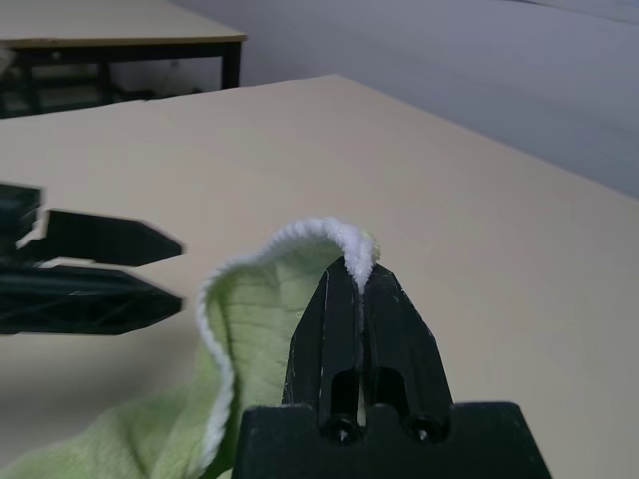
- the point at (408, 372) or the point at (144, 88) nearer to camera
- the point at (408, 372)
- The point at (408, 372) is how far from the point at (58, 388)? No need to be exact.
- 301mm
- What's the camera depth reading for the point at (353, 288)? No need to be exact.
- 105mm
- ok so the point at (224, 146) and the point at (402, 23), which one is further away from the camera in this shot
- the point at (402, 23)
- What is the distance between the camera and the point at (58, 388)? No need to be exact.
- 283mm
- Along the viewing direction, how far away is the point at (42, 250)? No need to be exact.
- 238mm
